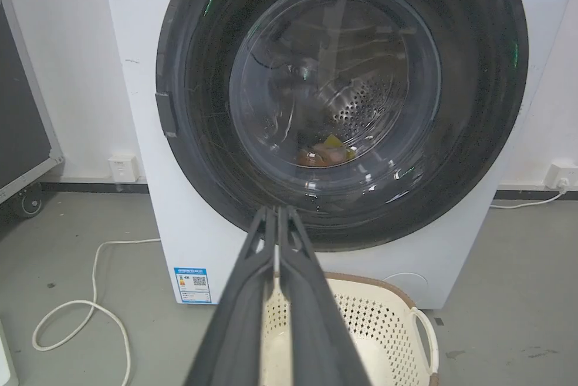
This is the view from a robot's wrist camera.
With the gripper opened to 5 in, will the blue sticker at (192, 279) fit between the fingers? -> Yep
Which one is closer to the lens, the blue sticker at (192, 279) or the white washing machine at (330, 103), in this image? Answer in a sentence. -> That would be the white washing machine.
